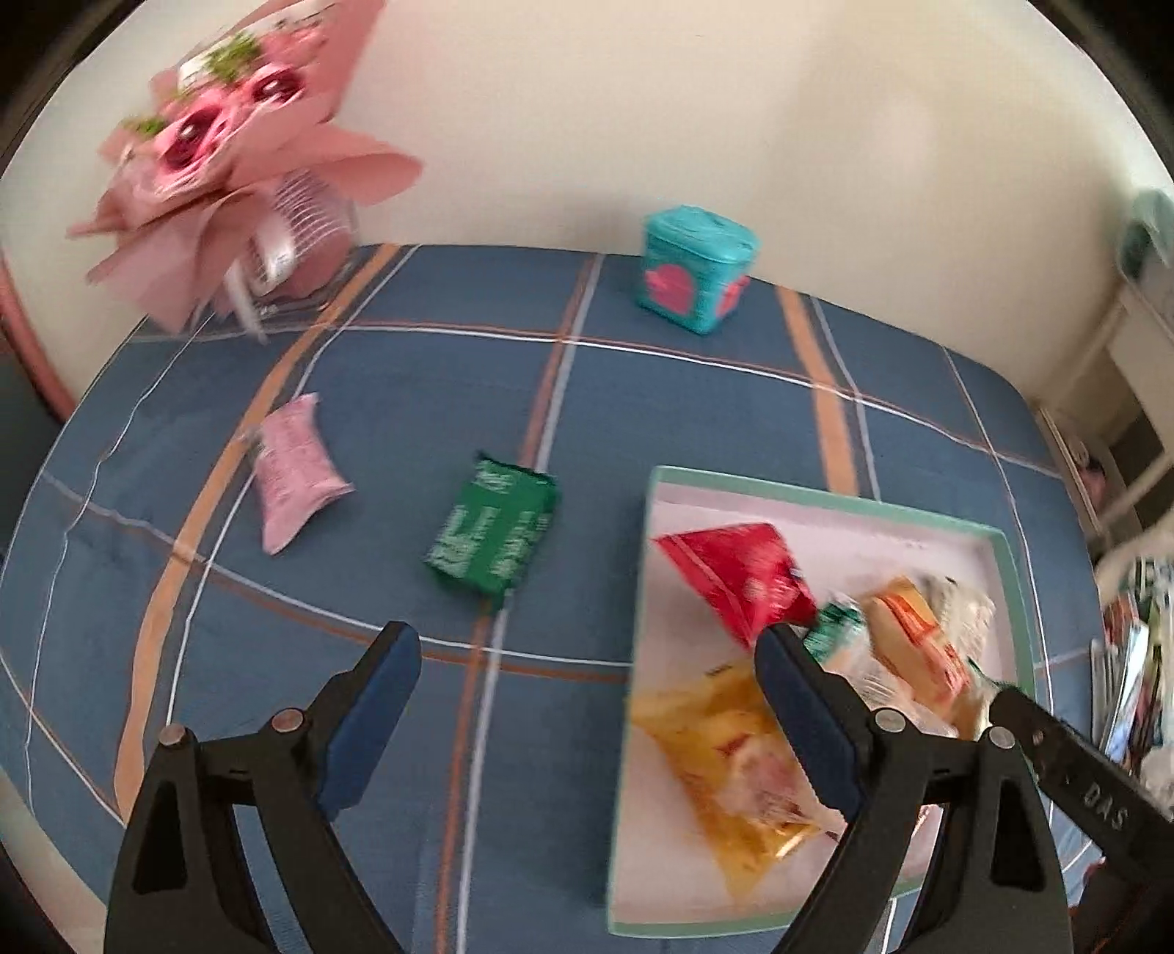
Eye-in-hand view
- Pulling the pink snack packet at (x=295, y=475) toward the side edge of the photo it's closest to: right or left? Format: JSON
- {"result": "left"}
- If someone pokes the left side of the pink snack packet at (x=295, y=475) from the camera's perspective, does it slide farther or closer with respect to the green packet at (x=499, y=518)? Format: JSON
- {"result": "closer"}
